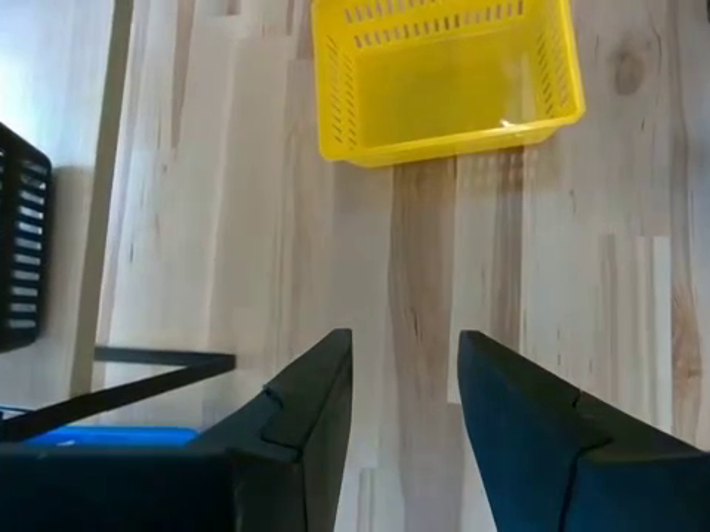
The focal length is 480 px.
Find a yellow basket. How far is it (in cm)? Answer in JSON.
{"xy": [450, 73], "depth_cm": 34.7}
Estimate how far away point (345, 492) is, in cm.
32.5
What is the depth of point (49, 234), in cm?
22.5
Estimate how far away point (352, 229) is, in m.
0.349
